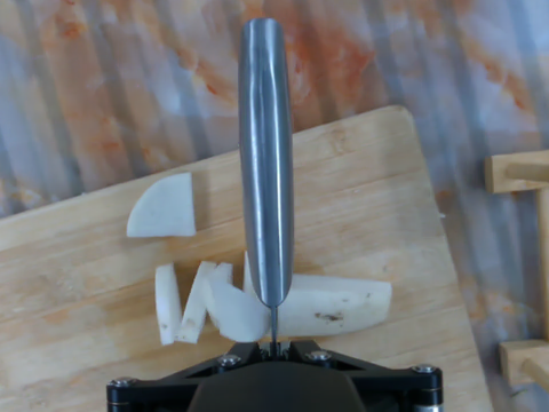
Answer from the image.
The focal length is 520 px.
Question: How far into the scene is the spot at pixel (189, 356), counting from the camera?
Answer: About 0.304 meters.

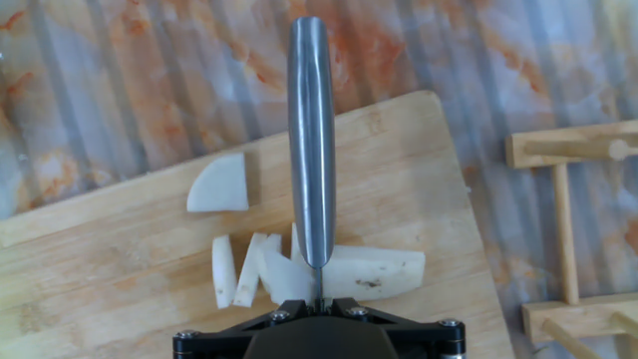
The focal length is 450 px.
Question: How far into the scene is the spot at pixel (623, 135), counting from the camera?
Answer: About 0.259 meters.

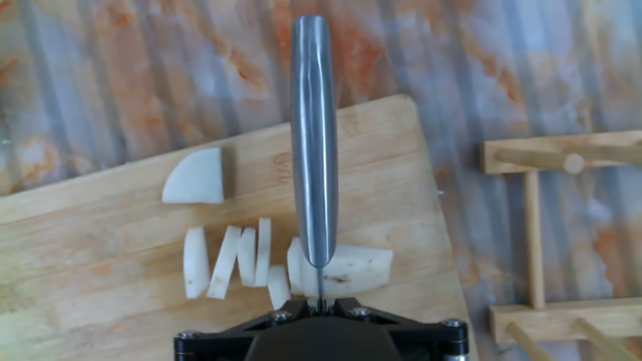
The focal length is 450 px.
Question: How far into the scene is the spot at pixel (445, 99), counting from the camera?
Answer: About 0.306 meters.

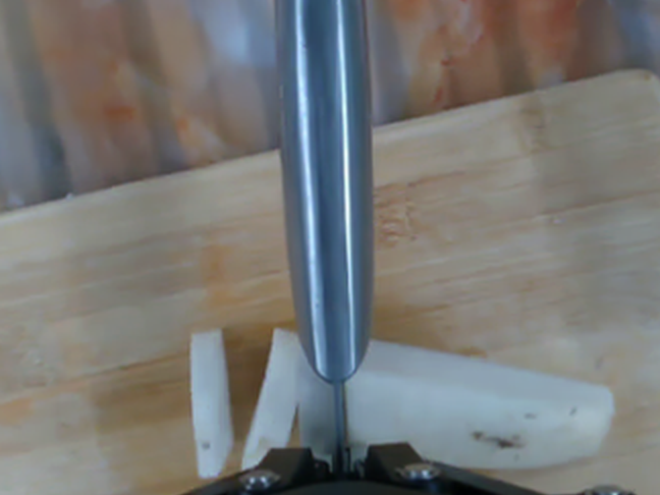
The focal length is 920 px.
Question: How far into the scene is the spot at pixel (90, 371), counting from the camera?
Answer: About 0.309 meters.

